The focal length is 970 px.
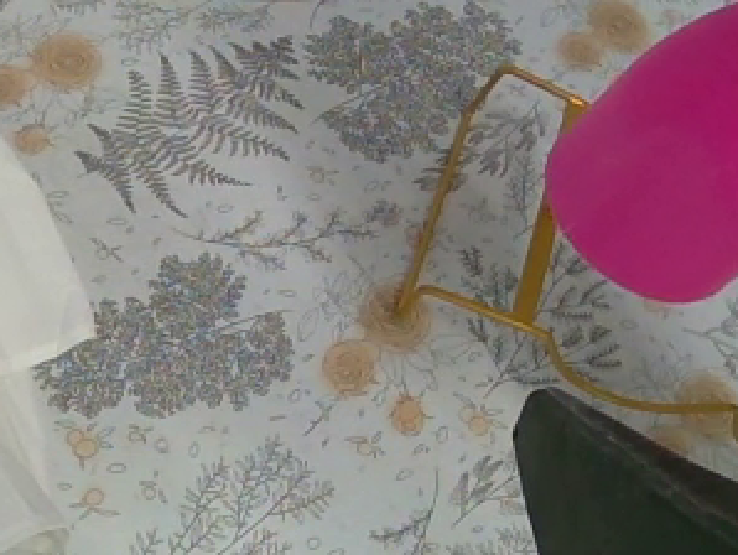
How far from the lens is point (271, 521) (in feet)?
1.513

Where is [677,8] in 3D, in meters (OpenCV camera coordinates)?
(0.209, -0.184, 0.692)

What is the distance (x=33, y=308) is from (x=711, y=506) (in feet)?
1.312

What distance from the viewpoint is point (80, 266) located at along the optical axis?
489 millimetres

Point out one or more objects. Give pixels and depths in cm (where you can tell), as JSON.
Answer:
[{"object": "tablecloth", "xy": [261, 422], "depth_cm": 48.1}, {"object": "pink glass", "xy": [731, 147]}]

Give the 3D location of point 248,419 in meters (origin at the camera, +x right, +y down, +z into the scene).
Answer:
(-0.061, 0.071, 0.480)

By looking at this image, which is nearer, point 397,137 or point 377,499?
point 377,499

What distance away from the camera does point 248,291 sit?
1.674 feet

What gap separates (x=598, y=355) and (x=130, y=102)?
0.298 meters

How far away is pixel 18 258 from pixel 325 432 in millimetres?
176

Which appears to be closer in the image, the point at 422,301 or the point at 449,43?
the point at 422,301

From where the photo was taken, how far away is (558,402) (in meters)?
0.140

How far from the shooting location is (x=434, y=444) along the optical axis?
0.503 metres

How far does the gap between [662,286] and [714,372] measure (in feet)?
0.789

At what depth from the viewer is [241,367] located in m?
0.490

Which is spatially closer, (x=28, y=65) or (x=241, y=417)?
(x=241, y=417)

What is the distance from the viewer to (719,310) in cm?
58.9

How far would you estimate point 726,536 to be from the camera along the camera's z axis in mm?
92
